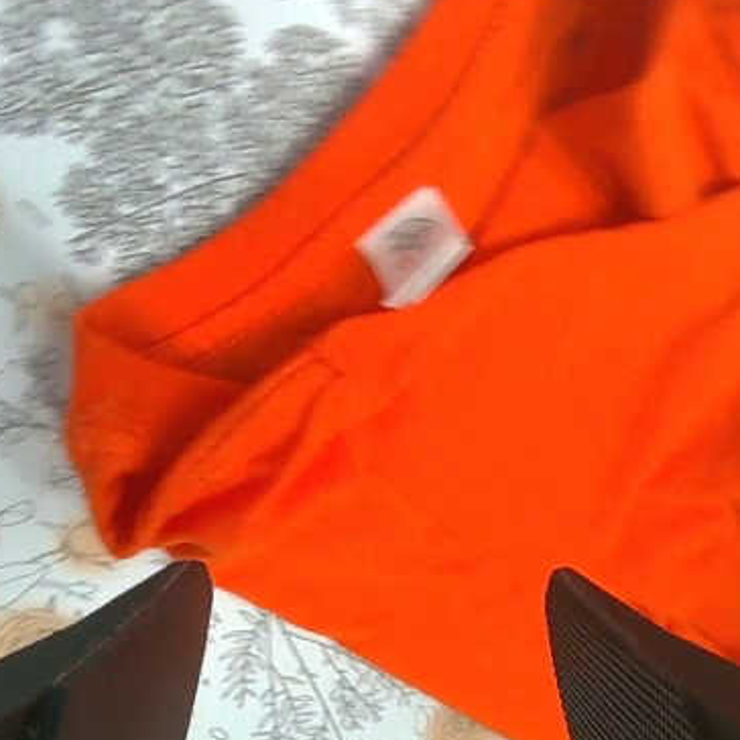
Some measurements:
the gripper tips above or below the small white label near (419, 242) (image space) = below
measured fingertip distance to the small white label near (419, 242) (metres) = 0.11
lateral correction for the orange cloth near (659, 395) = right
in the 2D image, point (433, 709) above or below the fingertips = below
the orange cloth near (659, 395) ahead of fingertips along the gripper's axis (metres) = 0.13
